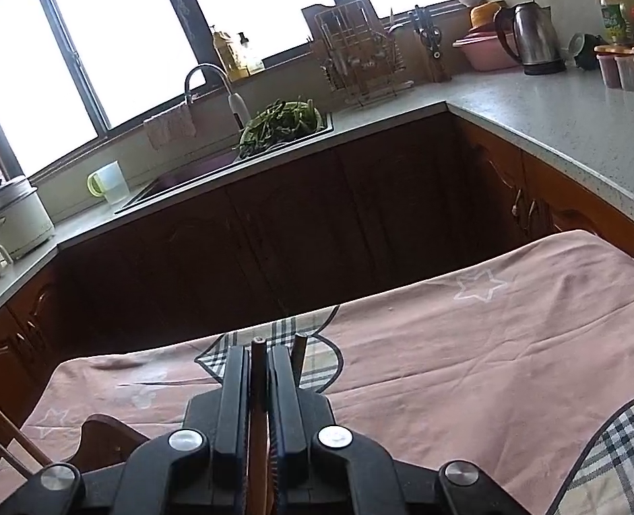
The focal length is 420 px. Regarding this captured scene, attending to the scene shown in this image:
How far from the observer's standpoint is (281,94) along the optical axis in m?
1.617

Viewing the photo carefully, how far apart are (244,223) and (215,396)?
122.7 cm

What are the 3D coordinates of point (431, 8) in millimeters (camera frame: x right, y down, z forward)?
(538, -1065, 1524)

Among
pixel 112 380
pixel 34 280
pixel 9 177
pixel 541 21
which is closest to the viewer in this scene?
pixel 112 380

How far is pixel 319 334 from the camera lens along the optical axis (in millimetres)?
473

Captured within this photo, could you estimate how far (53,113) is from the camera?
6.024 ft

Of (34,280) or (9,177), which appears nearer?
(34,280)

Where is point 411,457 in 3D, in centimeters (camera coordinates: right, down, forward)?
(7.8, 15.4, 29.1)

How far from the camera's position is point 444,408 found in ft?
1.059

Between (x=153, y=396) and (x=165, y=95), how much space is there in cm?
176.9

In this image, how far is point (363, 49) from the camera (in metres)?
1.385

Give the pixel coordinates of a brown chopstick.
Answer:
(259, 437)

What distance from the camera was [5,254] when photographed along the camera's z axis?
1.262 metres

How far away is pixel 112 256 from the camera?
1352 millimetres

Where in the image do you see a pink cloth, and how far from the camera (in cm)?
[547, 349], 32.9 cm

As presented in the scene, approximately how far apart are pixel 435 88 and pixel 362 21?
38.3cm

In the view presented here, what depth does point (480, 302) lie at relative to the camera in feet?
1.383

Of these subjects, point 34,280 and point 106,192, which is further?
point 106,192
